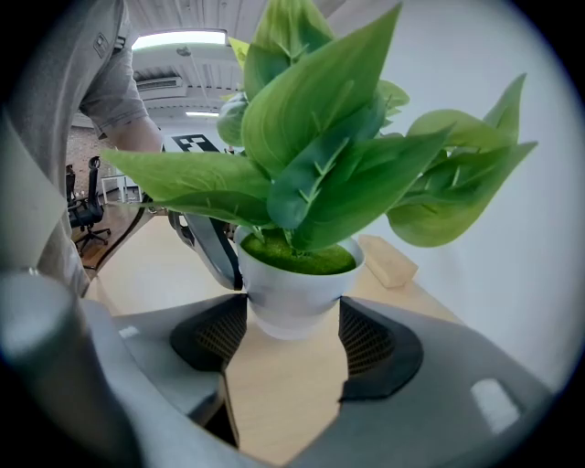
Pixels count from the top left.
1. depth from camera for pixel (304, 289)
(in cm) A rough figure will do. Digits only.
7
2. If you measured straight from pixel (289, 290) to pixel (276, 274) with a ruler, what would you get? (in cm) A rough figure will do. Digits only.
1
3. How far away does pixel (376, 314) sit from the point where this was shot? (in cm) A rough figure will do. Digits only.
6
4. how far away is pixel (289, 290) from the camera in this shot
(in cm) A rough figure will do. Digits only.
7
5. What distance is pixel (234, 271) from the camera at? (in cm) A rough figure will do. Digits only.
10
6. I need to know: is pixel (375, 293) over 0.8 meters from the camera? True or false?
false
